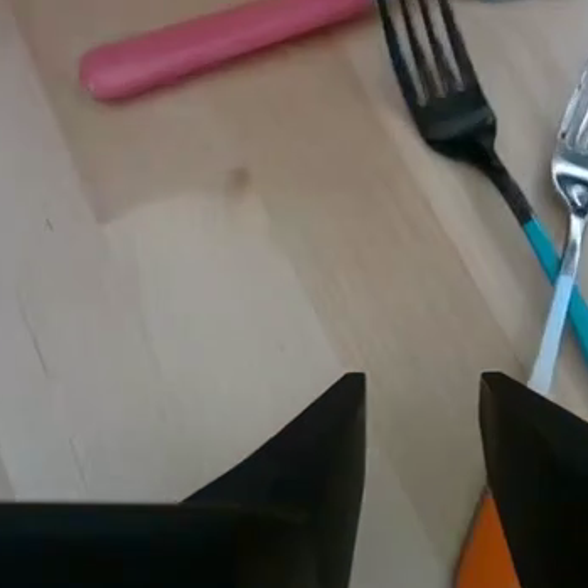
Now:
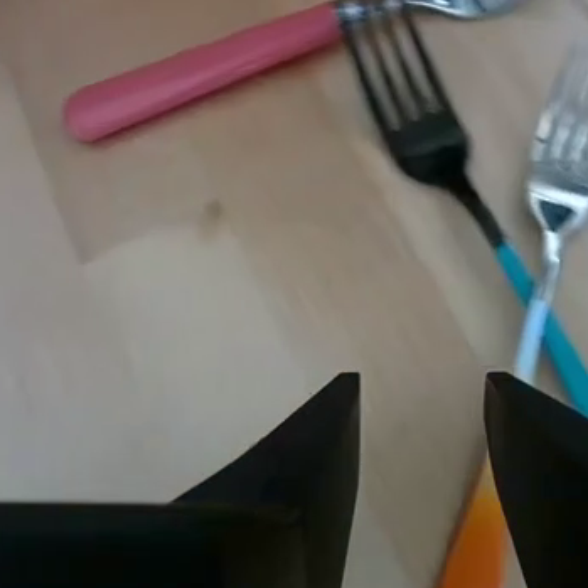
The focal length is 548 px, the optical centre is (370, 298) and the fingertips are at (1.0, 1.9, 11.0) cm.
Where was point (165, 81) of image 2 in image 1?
[186, 45]
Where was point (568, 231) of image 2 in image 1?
out of view
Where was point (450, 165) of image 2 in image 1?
[477, 142]
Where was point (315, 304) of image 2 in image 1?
[342, 279]
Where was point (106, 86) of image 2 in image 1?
[126, 45]
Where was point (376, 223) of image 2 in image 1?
[403, 197]
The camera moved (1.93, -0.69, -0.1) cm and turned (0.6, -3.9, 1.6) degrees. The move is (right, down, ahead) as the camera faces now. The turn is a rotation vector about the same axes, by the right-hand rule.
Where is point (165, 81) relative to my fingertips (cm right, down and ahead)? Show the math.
Same point in image 1: (186, 45)
Lens distortion: small
Without the rotation = (186, 45) rotated by (-0.6, 3.9, -1.6) degrees = (221, 62)
Shift in x = 221 − 165 = 56 px
Pixels from centre = 221 − 370 = -149 px
Depth = (focal length × move right − pixels from centre × move ahead) ÷ shift = (548 × 1.93 − (-149) × (-0.1)) ÷ 56 = (1057.64 − 14.9) ÷ 56 = 1042.74 ÷ 56 = 18.6 cm
Right of the camera = (x − centre x) × depth ÷ focal length = (165 − 370) × 18.6 ÷ 548 = -7.0 cm
Down from the camera = (y − centre y) × depth ÷ focal length = (81 − 298) × 18.6 ÷ 548 = -7.4 cm
From the fingertips = (right, down, depth) − fingertips = (-7.0, -7.4, 18.6) − (1.0, 1.9, 11.0) = (-8.0, -9.3, 7.6) cm
Is that point where the fingertips would close? no
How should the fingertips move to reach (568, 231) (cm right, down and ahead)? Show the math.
Same point in image 1: out of view, so can't triangulate
Estimated depth ≈ 16.8 cm
Right of the camera = (x − centre x) × depth ÷ focal length = (568 − 370) × 16.8 ÷ 548 = 6.1 cm
Down from the camera = (y − centre y) × depth ÷ focal length = (231 − 298) × 16.8 ÷ 548 = -2.1 cm
From the fingertips = (right, down, depth) − fingertips = (6.1, -2.1, 16.8) − (1.0, 1.9, 11.0) = (5.1, -4.0, 5.8) cm
Is that point where the fingertips would close? no
